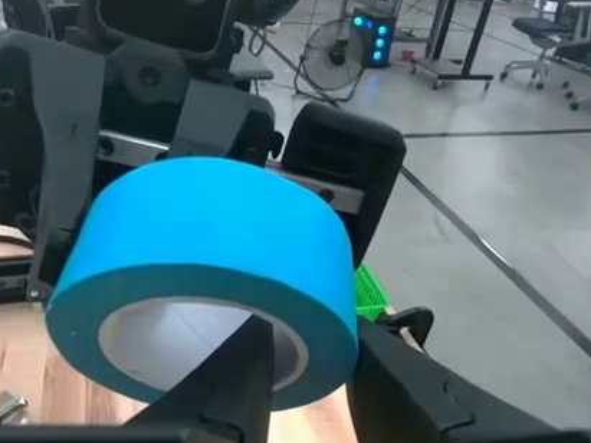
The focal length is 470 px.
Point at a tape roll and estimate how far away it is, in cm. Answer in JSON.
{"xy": [212, 243], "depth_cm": 7.3}
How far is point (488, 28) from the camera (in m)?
5.671
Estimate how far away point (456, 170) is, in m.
3.054
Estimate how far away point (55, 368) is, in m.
0.518
